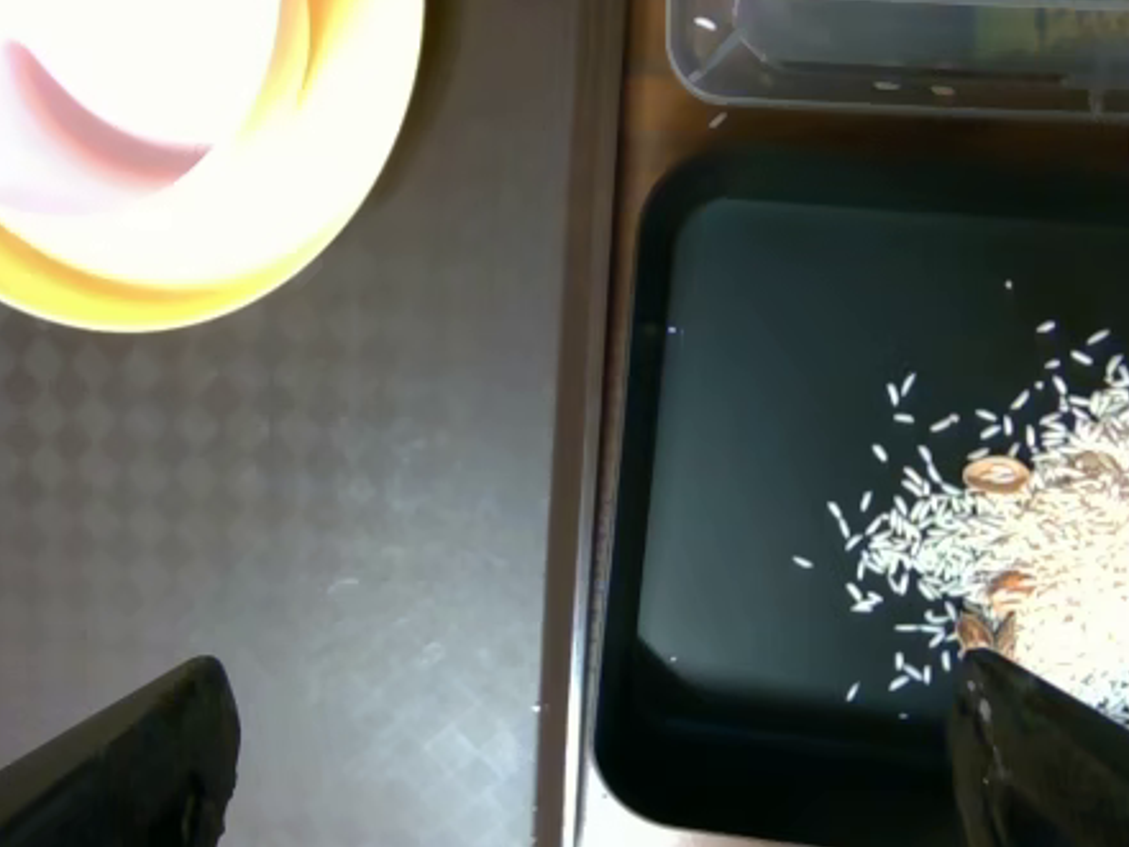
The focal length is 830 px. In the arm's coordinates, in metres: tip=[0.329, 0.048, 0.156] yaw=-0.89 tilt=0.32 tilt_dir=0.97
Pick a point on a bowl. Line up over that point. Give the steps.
Bowl: pixel (39, 295)
Going straight down, the gripper lands at: (628, 474)
Gap right in the image ≈ -0.181 m
Gap up in the image ≈ 0.054 m
Image right, in the arm's axes = (cos(yaw), sin(yaw)) = (cos(-0.89), sin(-0.89)) = (0.629, -0.777)
Image up, in the arm's axes = (-sin(yaw), cos(yaw)) = (0.777, 0.629)
Move = gap right × image right + gap up × image up = -0.181 × (0.629, -0.777) + 0.054 × (0.777, 0.629) = (-0.072, 0.175) m
Goal = tip + move = (0.329, 0.048) + (-0.072, 0.175) = (0.257, 0.223) m
Distance to move = √((-0.072)² + 0.175²) = 0.189 m
Lined up before moving (within 0.02 m)? 0.189 ≥ 0.02, so no
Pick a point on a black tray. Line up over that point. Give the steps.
Black tray: pixel (825, 264)
Going straight down, the gripper lands at: (628, 474)
Gap right in the image ≈ 0.057 m
Gap up in the image ≈ 0.064 m
Image right, in the arm's axes = (cos(yaw), sin(yaw)) = (cos(-0.89), sin(-0.89)) = (0.629, -0.777)
Image up, in the arm's axes = (-sin(yaw), cos(yaw)) = (0.777, 0.629)
Move = gap right × image right + gap up × image up = 0.057 × (0.629, -0.777) + 0.064 × (0.777, 0.629) = (0.086, -0.004) m
Goal = tip + move = (0.329, 0.048) + (0.086, -0.004) = (0.415, 0.044) m
Distance to move = √(0.086² + (-0.004)²) = 0.086 m
Lined up before moving (within 0.02 m)? 0.086 ≥ 0.02, so no
